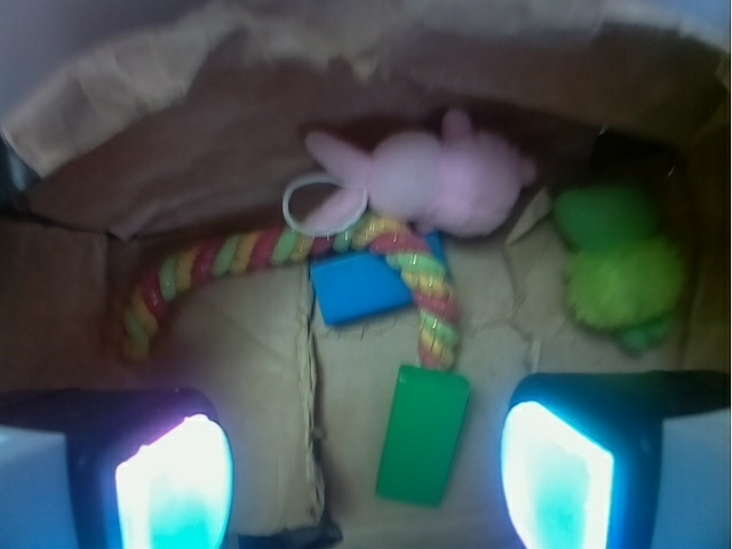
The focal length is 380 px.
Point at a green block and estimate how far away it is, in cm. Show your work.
Position in the image: (424, 434)
Edge pixels: (409, 503), (437, 370)
Apparent span = sqrt((437 - 409)**2 + (503 - 370)**2) = 136 px
Physical span ~ 6.1 cm
Distance from the camera = focal length * physical span / apparent span = 380 * 6.1 / 136 = 17.0 cm
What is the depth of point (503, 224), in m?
0.178
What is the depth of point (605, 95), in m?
0.108
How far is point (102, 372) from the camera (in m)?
0.180
